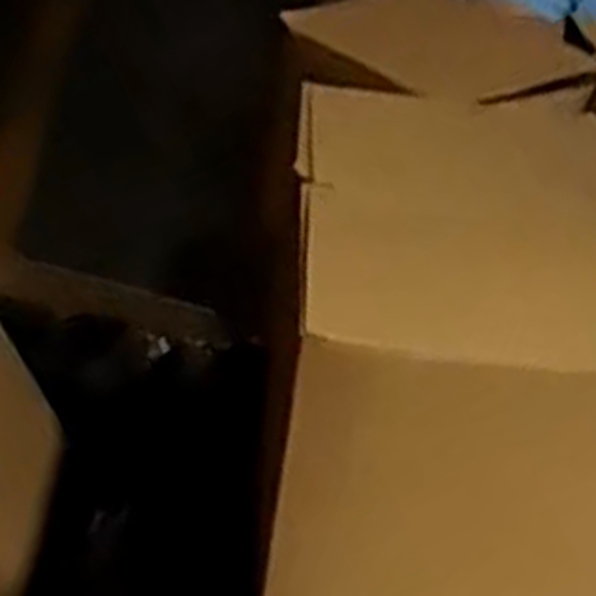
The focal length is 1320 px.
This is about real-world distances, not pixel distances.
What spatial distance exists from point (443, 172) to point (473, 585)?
0.20 metres

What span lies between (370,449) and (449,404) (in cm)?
4.0

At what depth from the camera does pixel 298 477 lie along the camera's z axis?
55.9 cm

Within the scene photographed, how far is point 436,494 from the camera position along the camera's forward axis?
0.56m

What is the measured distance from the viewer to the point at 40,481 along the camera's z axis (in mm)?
862

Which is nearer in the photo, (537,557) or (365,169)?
(537,557)

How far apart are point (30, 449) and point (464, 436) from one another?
1.330ft

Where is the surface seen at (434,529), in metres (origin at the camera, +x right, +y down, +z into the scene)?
(0.060, 0.101, 0.569)

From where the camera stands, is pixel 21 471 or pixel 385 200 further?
pixel 21 471

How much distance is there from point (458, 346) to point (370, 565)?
119 mm

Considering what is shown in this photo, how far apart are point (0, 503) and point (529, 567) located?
0.39 metres

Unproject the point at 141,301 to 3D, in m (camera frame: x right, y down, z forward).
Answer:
(-0.194, 0.005, 1.632)

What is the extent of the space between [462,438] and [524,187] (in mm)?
159

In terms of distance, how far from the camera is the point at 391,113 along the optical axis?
0.70 m

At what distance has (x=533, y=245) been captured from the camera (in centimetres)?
59.6

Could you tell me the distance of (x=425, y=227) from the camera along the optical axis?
1.952 ft

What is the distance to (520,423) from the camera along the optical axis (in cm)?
53.7

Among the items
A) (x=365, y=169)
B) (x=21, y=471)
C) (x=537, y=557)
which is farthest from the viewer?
(x=21, y=471)

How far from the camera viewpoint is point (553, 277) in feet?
1.88

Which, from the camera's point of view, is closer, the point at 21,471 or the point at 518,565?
the point at 518,565

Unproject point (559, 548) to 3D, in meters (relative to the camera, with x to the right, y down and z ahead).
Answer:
(0.114, 0.109, 0.568)

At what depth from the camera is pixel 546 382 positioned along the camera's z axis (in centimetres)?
52.2

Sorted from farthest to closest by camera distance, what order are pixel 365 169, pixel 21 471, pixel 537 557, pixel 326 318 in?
pixel 21 471 → pixel 365 169 → pixel 537 557 → pixel 326 318
